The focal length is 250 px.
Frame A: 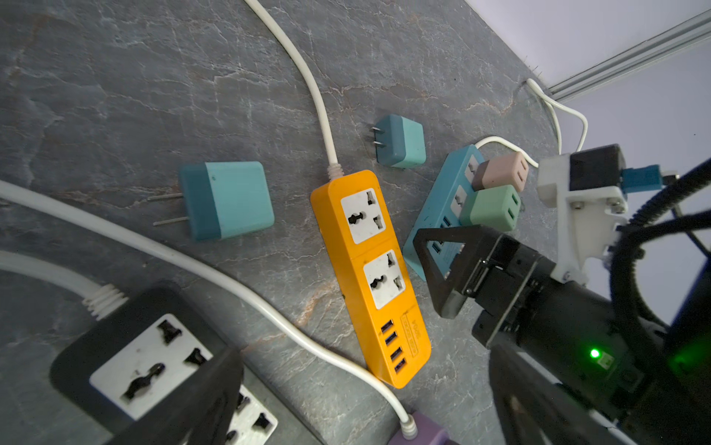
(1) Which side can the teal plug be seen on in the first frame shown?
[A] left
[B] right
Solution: [A]
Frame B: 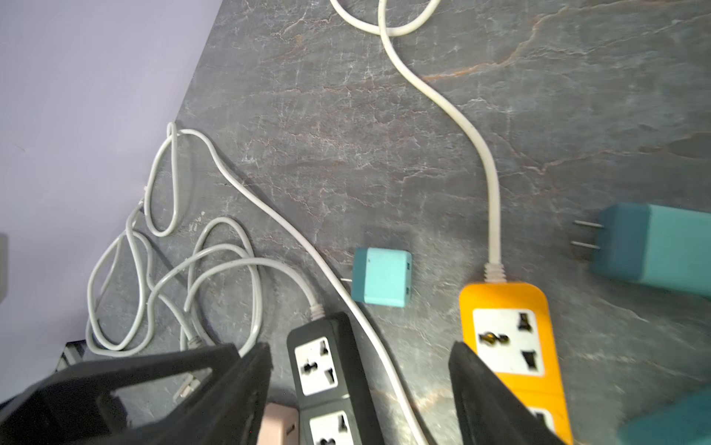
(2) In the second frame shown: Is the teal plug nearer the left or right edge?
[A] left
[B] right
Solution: [B]
